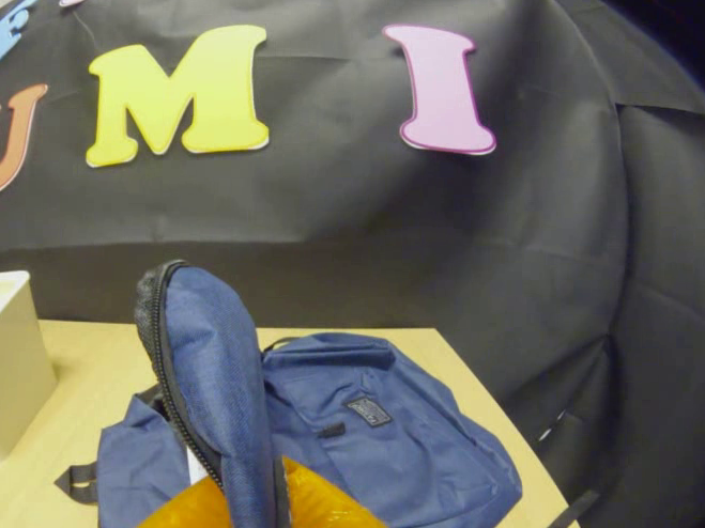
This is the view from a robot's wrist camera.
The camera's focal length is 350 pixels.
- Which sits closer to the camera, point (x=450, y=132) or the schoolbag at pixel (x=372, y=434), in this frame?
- the schoolbag at pixel (x=372, y=434)
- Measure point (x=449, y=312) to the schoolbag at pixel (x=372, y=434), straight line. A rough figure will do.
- about 0.38 m
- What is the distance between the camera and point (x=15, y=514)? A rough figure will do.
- about 0.12 m
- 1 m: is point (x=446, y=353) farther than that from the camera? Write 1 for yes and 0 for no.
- 0
